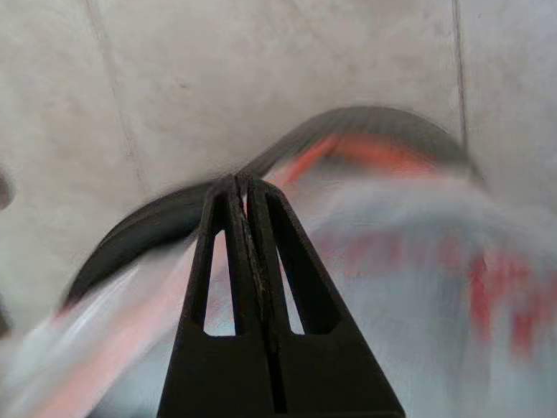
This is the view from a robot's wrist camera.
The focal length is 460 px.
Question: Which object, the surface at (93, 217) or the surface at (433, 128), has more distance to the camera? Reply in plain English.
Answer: The surface at (93, 217) is the farther one.

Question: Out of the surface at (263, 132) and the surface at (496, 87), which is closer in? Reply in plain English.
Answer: That would be the surface at (496, 87).

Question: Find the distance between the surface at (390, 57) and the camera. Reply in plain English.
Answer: I'd estimate 37.6 centimetres.

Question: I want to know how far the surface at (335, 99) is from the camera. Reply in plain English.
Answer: Roughly 39.9 centimetres from the viewpoint.

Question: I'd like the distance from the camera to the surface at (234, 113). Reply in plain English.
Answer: Around 42.4 centimetres.

